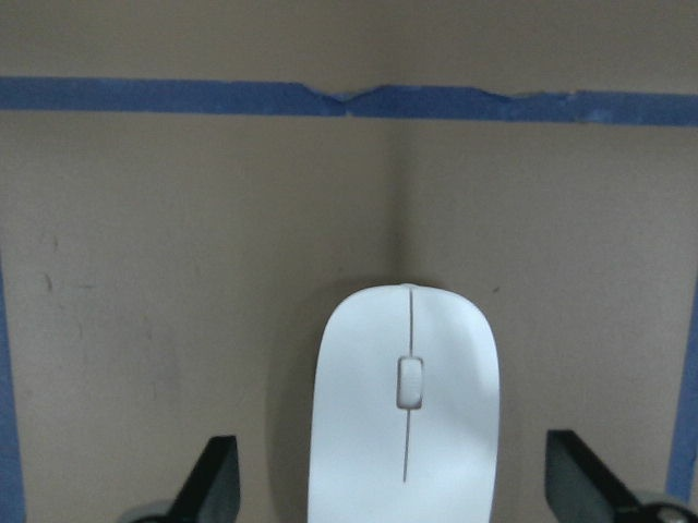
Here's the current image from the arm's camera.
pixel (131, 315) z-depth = 7 in
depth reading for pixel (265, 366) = 7 in
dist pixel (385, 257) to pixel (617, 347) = 3 in
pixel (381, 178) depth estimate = 6 in
